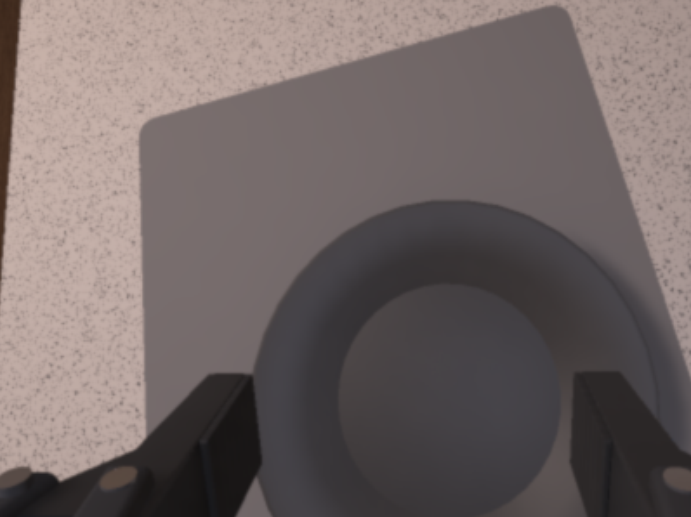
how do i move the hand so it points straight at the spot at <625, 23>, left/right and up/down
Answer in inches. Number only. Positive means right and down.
(+4.9, -4.1)
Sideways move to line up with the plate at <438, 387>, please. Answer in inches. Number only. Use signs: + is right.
+0.1
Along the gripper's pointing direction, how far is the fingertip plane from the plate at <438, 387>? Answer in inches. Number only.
7.3
